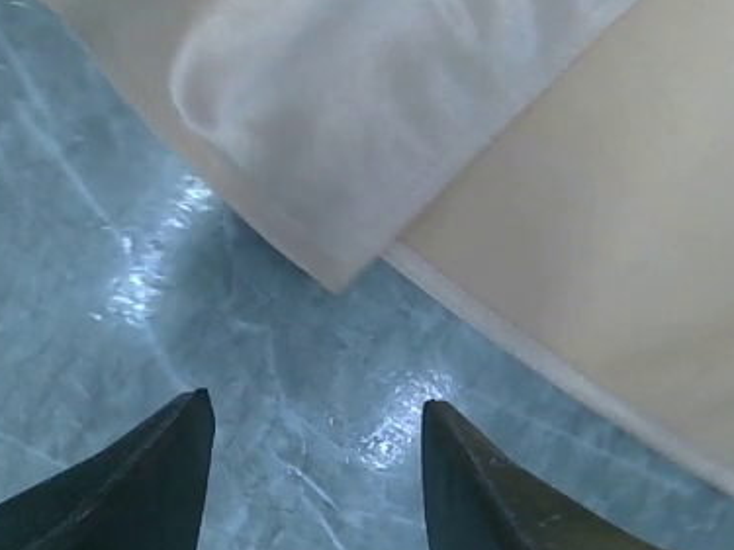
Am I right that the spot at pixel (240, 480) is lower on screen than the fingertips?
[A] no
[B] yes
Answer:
B
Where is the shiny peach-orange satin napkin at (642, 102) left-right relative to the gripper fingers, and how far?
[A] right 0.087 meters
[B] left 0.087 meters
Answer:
A
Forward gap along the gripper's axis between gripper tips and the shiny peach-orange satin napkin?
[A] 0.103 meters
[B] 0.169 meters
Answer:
A
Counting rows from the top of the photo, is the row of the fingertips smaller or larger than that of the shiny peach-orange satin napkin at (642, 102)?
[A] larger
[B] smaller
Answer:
A
